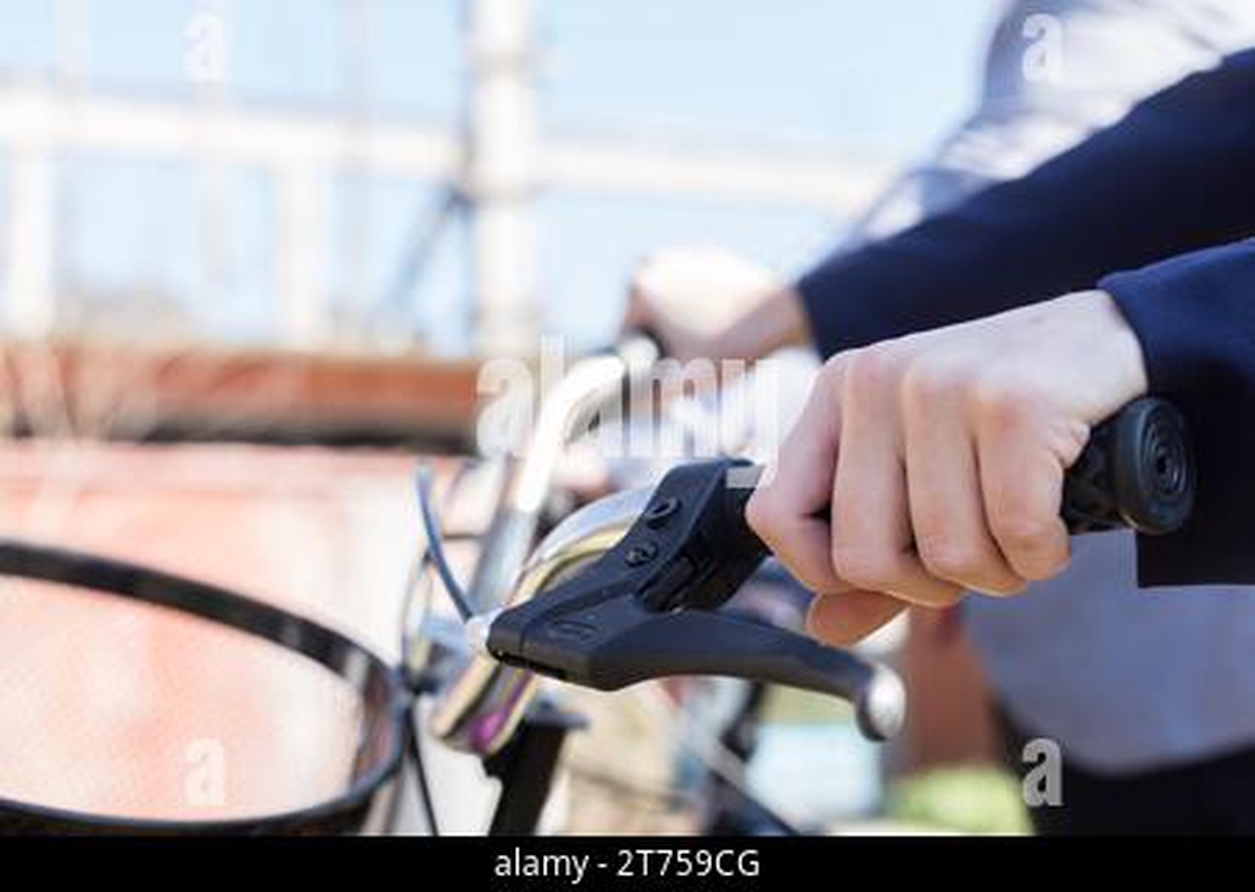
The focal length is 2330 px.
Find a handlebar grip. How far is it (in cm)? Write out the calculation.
Position in the image: (1133, 472)
Edges: (1077, 533), (1181, 416)
Size in the image = sqrt((1181 - 1077)^2 + (533 - 416)^2) = 157 px
Actual size: about 3.8 cm
Depth = focal length * actual size / size in the image = 2330 * 3.8 / 157 = 56.4 cm
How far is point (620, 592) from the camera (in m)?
0.666
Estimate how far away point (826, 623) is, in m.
0.678
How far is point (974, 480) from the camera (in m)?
0.583
